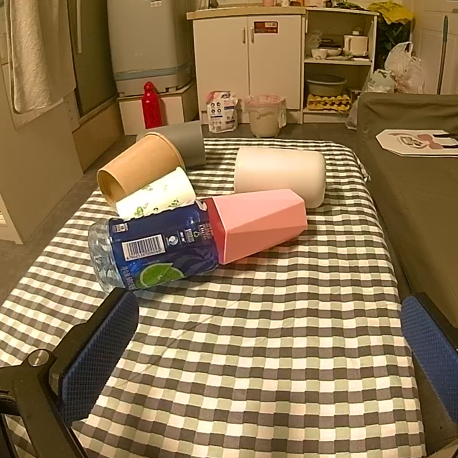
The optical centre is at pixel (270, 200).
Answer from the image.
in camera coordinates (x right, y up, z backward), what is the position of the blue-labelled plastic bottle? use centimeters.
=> (-9.8, -4.3, -23.9)
